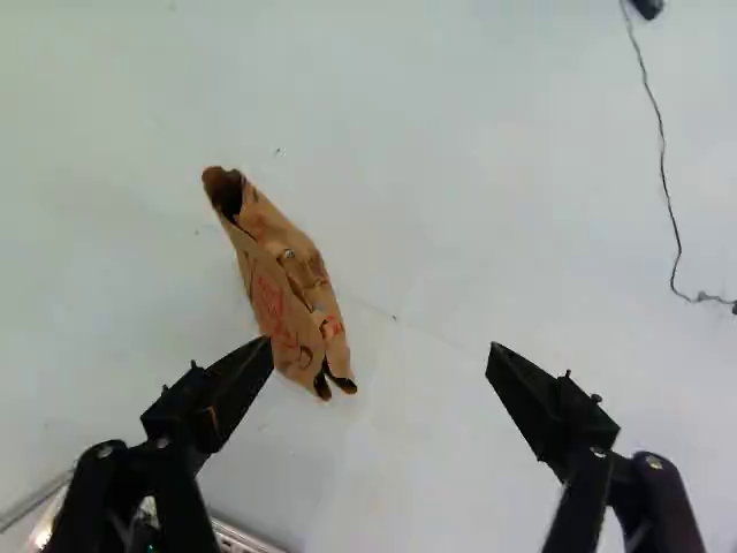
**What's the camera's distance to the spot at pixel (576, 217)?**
93 centimetres

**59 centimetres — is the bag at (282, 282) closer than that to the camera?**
Yes

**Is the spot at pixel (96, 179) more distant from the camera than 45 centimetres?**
Yes

